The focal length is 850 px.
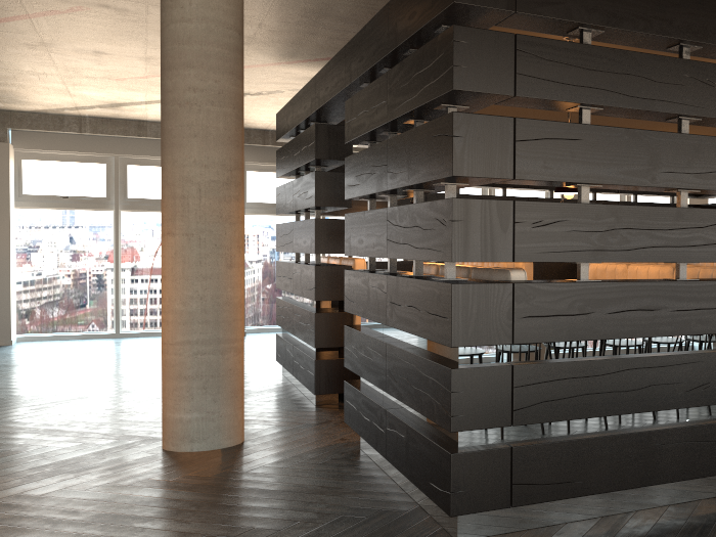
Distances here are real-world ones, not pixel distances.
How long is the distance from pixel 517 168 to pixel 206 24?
9.86 ft

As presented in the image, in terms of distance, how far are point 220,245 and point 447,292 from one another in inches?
104

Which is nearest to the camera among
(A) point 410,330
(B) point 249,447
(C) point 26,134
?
(A) point 410,330

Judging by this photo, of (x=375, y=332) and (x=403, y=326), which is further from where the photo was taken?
(x=375, y=332)

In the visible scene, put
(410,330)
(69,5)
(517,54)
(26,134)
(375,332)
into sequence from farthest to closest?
(26,134) > (69,5) > (375,332) > (410,330) > (517,54)

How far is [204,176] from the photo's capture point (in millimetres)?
6261

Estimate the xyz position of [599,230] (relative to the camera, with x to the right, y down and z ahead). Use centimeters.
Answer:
(113, -19, 407)

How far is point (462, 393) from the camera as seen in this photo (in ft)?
13.0

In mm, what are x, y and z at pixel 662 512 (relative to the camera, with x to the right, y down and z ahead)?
(1493, 1262, 4131)

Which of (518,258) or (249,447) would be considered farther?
(249,447)

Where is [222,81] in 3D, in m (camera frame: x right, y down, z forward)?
(-0.83, -1.24, 6.29)

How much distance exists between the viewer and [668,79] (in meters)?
4.12

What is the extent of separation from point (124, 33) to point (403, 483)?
4.92 metres

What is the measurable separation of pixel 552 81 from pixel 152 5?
399 cm

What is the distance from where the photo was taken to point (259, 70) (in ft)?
30.6

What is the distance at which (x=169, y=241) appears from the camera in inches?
250

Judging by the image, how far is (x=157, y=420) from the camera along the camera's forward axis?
7.49 meters

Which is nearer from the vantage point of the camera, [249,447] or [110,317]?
[249,447]

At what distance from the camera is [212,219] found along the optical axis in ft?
20.6

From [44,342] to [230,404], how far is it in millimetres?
8131

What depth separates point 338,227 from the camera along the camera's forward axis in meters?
7.53

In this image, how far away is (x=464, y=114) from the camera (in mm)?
3920

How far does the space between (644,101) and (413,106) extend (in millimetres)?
1188
